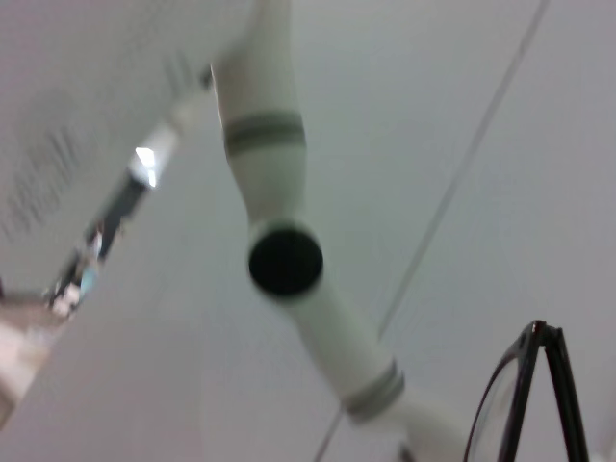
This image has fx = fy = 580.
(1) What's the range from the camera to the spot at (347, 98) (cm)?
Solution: ~77.6 cm
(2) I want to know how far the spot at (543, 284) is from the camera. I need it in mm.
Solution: ~782 mm
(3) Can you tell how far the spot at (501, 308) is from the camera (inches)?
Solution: ~30.4 in
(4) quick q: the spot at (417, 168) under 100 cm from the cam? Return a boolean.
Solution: true
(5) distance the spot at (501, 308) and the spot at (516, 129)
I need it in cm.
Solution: ~24.1 cm
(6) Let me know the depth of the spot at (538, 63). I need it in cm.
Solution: ~79.8 cm
